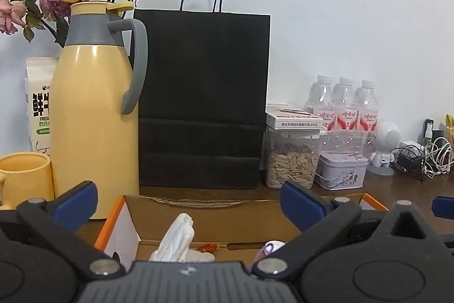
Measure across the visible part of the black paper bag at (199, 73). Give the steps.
True size ≈ 32.6 cm
Endpoints: (196, 188), (202, 12)
Size in pixels = sqrt((202 - 196)^2 + (188 - 12)^2) = 176 px
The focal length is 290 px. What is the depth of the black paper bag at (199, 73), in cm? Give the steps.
Depth = focal length * true size / size in pixels = 290 * 32.6 / 176 = 53.7 cm
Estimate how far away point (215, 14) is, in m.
0.493
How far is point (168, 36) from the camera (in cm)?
50.3
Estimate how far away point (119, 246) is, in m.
0.263
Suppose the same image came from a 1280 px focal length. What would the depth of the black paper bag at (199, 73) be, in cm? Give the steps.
Depth = focal length * true size / size in pixels = 1280 * 32.6 / 176 = 237.1 cm
